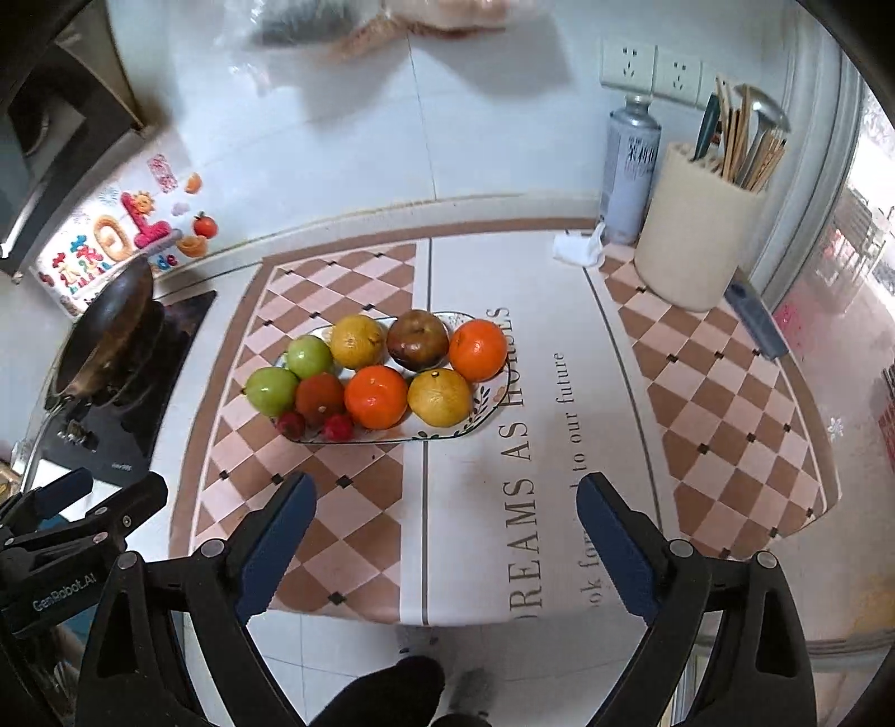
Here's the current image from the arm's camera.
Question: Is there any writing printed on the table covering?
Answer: Yes, there is.

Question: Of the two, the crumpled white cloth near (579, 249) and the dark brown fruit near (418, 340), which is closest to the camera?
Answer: the dark brown fruit

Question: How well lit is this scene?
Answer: The scene is brightly lit, with soft shadows on the wall.

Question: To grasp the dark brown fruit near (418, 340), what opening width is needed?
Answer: 2.5 inches

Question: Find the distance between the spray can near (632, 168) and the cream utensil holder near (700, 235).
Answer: 5.7 inches

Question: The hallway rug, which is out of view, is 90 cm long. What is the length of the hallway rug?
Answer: The hallway rug is 90 cm long.

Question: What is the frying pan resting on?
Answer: The black stove.

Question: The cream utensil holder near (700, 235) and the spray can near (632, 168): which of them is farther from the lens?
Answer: the spray can

